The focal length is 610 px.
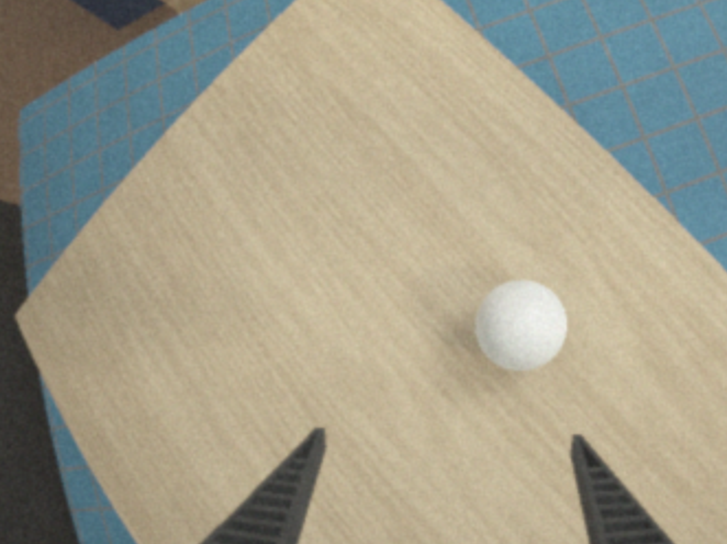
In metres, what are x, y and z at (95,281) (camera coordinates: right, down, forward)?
(-0.175, 0.011, 0.375)

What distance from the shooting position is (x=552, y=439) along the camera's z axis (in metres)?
0.269

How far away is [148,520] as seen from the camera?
1.139 ft

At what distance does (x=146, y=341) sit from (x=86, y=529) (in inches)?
5.87

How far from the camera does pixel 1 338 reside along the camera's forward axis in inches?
21.96

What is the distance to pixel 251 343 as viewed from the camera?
0.328 meters

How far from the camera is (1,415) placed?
529 millimetres

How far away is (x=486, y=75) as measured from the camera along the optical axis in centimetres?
29.3

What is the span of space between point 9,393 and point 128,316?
302mm

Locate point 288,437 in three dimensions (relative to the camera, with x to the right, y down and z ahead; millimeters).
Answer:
(-40, 88, 316)

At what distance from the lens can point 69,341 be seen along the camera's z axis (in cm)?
38.0

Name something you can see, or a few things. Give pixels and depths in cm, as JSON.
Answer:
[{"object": "ball", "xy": [521, 325], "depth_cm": 24.0}]

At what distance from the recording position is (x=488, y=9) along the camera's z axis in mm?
297
